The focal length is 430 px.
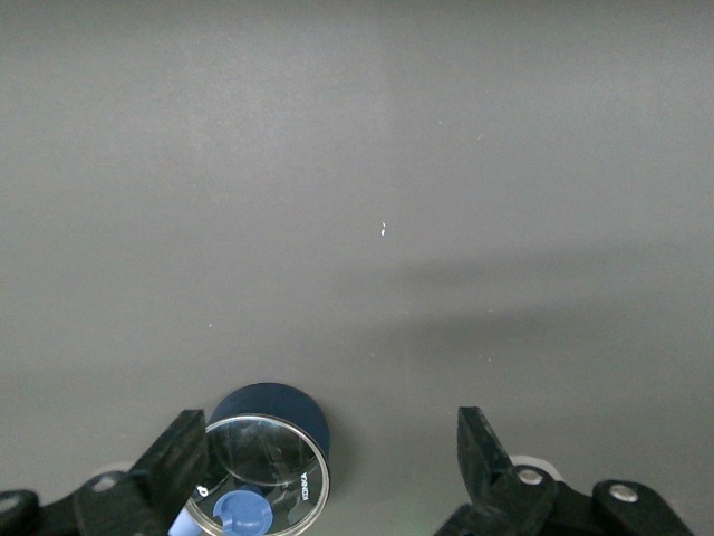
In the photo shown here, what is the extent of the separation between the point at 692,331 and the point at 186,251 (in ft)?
2.067

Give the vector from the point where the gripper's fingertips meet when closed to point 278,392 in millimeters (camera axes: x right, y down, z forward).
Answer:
(-91, 85, 366)

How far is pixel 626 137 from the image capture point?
1.583ft

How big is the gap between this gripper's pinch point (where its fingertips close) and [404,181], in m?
0.371

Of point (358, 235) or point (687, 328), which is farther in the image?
point (687, 328)

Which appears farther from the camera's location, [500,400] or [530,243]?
[500,400]

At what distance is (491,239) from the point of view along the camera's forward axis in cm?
50.8

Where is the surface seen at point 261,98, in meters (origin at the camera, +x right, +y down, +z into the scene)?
(-0.108, -0.189, 0.468)

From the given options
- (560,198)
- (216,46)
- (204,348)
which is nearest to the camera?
(216,46)

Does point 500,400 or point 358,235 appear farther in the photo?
point 500,400

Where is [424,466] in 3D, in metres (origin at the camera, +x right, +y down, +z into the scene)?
(0.086, 0.260, 0.580)

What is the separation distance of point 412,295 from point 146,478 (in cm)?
42.7

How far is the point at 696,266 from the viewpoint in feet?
1.704

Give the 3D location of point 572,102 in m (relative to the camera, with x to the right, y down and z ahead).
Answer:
(0.234, -0.188, 0.473)

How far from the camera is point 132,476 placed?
4.46 inches

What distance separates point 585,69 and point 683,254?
0.820 feet

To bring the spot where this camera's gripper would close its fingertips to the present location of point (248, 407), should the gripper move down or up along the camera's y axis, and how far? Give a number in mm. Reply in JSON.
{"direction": "down", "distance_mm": 91}

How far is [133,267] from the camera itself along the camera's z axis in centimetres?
51.0

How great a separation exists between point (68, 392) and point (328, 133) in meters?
0.462

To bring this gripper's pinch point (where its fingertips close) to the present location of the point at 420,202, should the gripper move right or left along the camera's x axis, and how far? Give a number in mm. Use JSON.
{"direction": "right", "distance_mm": 78}

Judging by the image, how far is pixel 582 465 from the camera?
22.95 inches

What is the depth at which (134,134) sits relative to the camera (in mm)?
475

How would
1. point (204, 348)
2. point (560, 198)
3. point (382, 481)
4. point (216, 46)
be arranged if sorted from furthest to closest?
point (382, 481)
point (204, 348)
point (560, 198)
point (216, 46)

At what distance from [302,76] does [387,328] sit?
0.997 ft

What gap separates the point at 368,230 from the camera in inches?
19.83

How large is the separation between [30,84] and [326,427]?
51.6cm

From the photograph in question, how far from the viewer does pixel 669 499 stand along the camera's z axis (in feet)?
1.961
